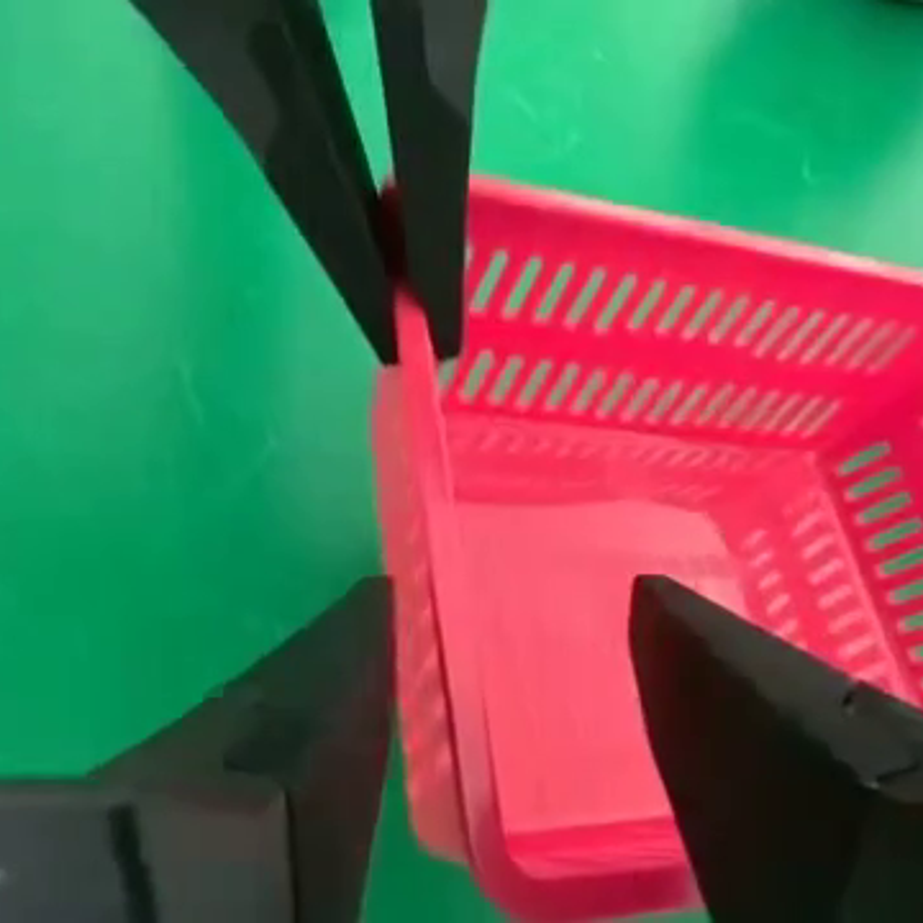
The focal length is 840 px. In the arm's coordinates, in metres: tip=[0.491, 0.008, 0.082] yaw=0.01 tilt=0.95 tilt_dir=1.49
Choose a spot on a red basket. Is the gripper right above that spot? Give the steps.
Red basket: pixel (762, 419)
Where the gripper would land: (430, 767)
Gap right in the image ≈ 0.073 m
Gap up in the image ≈ 0.072 m
Image right, in the arm's axes = (cos(yaw), sin(yaw)) = (cos(0.01), sin(0.01)) = (1.000, 0.010)
Image up, in the arm's axes = (-sin(yaw), cos(yaw)) = (-0.010, 1.000)
Move = gap right × image right + gap up × image up = 0.073 × (1.000, 0.010) + 0.072 × (-0.010, 1.000) = (0.072, 0.073) m
Target = tip + move = (0.491, 0.008) + (0.072, 0.073) = (0.563, 0.081) m
Distance to move = √(0.072² + 0.073²) = 0.103 m
Lined up (within 0.02 m)? 0.103 ≥ 0.02, so no
